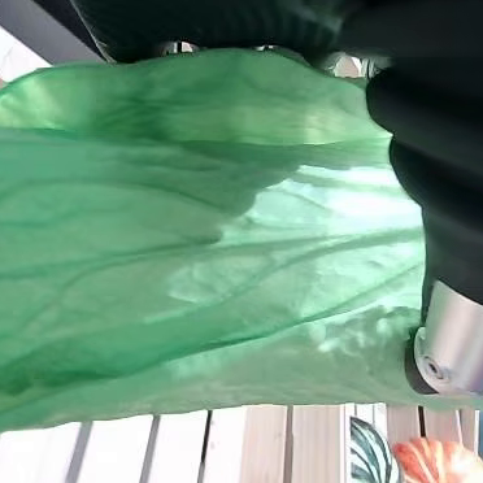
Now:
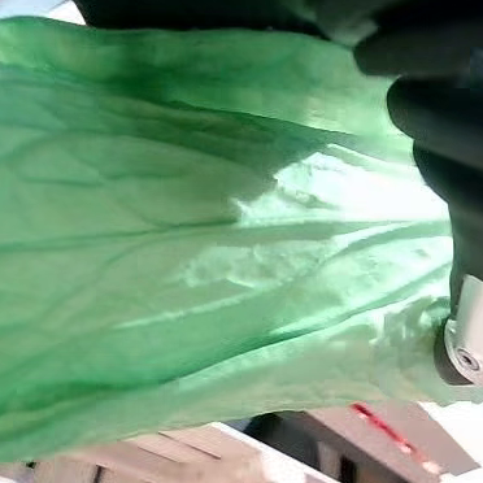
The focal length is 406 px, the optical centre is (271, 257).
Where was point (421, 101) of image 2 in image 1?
on the gripper
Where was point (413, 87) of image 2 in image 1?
on the gripper
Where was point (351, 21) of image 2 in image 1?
on the gripper
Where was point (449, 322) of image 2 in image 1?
moved
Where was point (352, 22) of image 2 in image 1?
on the gripper
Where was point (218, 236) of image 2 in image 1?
moved
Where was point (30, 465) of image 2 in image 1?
hidden
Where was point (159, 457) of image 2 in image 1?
hidden
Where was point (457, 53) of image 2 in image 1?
on the gripper
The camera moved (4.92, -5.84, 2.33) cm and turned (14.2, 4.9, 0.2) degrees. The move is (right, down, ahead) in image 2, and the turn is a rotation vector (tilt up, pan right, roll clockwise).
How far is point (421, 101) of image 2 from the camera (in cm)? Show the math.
In image 1: it moves with the camera, so can't triangulate
Depth: about 6.7 cm
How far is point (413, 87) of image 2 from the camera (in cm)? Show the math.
In image 1: it moves with the camera, so can't triangulate
Depth: about 6.8 cm
